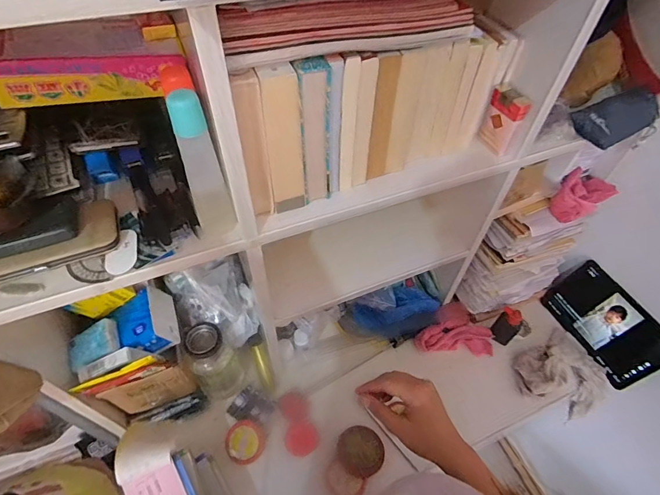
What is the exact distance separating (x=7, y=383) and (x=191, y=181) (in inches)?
11.73

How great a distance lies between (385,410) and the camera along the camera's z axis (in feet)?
1.455

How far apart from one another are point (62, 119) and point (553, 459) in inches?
55.47

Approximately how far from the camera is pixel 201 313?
2.233 ft

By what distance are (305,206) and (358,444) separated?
472 mm

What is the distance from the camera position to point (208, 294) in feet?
2.185

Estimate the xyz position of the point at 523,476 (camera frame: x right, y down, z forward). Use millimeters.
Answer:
(643, 759, 1256)

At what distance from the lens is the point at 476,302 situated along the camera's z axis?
2.852ft

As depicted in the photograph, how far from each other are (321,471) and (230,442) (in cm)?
17.6

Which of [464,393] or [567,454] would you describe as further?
[567,454]

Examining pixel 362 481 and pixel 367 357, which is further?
pixel 367 357

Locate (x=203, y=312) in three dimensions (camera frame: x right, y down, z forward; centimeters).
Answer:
(-22.1, 11.3, 67.7)

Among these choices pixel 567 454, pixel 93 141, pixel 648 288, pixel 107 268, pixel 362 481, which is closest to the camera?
pixel 107 268

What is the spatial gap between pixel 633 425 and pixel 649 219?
579mm

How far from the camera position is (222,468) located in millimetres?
709

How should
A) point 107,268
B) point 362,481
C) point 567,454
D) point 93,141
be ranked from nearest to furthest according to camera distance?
point 107,268 < point 93,141 < point 362,481 < point 567,454

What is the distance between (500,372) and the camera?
82.8 centimetres

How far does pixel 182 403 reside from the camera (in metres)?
0.729

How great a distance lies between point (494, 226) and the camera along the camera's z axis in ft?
2.460

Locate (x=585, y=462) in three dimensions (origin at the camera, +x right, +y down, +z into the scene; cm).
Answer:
(70.0, 58.8, 103.2)

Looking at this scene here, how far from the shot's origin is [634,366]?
0.775m

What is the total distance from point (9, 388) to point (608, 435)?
1273 millimetres

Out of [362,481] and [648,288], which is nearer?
[362,481]
